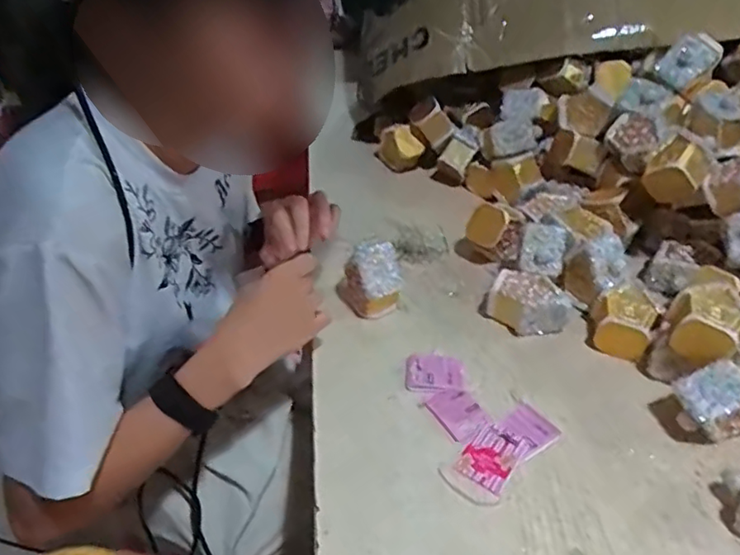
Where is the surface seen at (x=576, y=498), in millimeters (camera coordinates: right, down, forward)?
(174, 187, 511)

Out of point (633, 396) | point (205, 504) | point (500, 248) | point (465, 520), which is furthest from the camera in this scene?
point (500, 248)

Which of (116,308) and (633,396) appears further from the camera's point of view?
(633,396)

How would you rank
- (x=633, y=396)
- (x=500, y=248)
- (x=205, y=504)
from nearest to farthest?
(x=633, y=396)
(x=205, y=504)
(x=500, y=248)

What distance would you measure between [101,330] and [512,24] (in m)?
0.675

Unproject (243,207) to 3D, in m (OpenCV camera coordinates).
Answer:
(-0.154, -0.085, 0.734)

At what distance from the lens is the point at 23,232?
0.440 metres

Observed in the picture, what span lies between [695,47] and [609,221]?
22.6 cm

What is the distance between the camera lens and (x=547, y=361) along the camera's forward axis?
2.096 feet

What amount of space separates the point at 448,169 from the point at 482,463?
48.4cm

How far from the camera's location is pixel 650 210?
29.69 inches

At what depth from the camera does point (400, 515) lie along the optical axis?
0.502 m

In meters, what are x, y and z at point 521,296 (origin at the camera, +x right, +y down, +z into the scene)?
(0.161, 0.021, 0.643)

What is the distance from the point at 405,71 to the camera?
879 mm

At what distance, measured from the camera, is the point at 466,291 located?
73.3cm

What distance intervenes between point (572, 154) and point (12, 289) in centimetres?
65.3

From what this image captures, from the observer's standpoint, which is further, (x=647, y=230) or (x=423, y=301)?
(x=647, y=230)

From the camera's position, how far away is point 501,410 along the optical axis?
0.582 m

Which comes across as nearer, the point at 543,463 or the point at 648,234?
the point at 543,463

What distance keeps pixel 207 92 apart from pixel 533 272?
1.377 feet

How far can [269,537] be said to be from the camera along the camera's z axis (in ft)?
2.302

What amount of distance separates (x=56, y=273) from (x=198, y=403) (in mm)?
161

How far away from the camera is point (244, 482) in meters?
0.694
